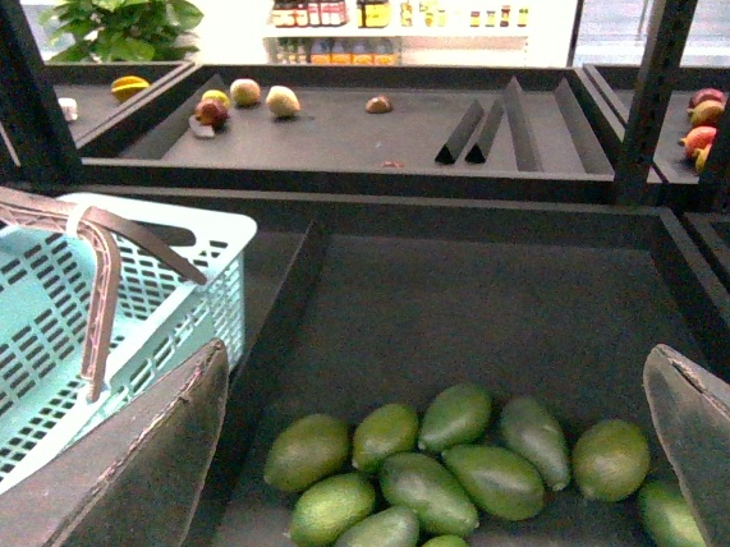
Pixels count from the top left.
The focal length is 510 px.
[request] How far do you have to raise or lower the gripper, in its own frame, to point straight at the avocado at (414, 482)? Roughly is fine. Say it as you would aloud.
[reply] Fourteen inches down
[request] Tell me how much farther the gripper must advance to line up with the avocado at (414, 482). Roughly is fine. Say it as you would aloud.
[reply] Nine inches
